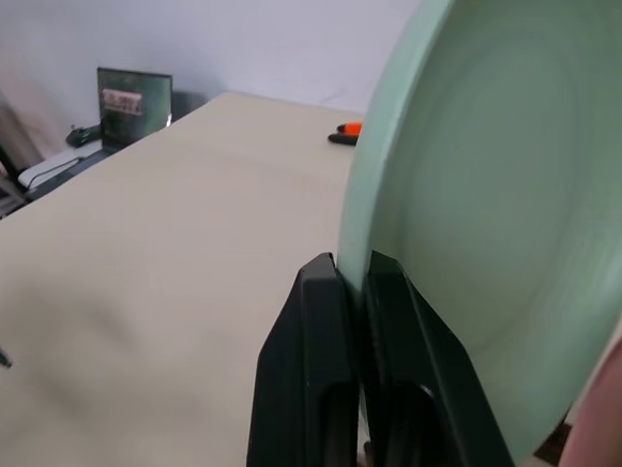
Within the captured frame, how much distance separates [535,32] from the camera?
122 millimetres

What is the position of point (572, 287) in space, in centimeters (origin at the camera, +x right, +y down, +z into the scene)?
(11.1, 2.3, 18.1)

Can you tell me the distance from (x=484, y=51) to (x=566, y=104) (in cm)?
5.6

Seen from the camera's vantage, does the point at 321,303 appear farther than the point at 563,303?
No

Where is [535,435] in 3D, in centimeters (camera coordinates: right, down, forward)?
(8.8, 7.9, 16.5)

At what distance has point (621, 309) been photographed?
0.584 feet

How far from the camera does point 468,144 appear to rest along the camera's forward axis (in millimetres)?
118

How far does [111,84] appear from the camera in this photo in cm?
95.6

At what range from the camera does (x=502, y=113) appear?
0.408 feet

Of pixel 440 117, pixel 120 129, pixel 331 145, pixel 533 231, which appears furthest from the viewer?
pixel 120 129

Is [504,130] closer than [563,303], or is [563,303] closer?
[504,130]

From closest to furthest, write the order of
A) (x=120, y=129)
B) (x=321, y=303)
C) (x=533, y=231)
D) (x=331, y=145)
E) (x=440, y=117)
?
(x=321, y=303)
(x=440, y=117)
(x=533, y=231)
(x=331, y=145)
(x=120, y=129)

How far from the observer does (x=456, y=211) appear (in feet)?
0.404

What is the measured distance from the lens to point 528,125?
13.5cm

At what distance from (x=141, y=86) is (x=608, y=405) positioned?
96.3 cm

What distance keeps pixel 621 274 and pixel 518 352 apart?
0.183 ft

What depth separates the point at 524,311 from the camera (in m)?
0.173

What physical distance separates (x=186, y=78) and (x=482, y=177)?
893 millimetres

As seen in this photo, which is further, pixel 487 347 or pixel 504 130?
pixel 487 347

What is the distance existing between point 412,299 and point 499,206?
0.268 feet

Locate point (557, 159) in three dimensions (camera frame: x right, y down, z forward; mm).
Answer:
(91, -27, 155)

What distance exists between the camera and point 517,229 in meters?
0.153

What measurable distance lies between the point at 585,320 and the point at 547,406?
0.039m
